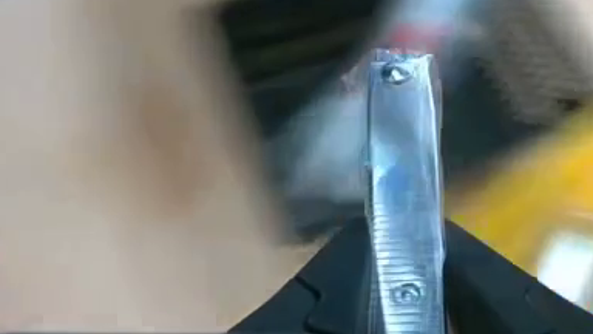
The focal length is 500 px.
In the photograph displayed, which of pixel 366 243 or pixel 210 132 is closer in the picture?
pixel 366 243

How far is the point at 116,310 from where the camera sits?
22.5cm

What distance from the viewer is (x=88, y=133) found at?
25.7 cm

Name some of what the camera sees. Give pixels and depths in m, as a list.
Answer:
- nail clipper (403, 232): 0.083 m

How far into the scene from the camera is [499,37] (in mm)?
261

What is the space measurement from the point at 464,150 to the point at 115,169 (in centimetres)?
16.6

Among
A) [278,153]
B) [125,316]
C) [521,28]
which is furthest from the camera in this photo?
[521,28]

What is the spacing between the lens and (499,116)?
242mm

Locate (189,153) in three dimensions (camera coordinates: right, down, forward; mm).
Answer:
(-51, -7, 251)

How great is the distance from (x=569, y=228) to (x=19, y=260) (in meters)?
0.231

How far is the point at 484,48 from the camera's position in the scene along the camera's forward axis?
0.844 ft

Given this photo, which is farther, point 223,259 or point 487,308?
point 223,259

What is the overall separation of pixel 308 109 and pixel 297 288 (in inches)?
7.07

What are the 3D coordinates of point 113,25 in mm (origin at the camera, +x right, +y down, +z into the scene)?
(-97, -76, 280)

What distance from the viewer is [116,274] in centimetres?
23.1

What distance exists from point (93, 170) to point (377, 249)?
19.9 centimetres

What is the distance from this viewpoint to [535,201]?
18.4 cm

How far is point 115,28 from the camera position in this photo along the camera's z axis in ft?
0.917
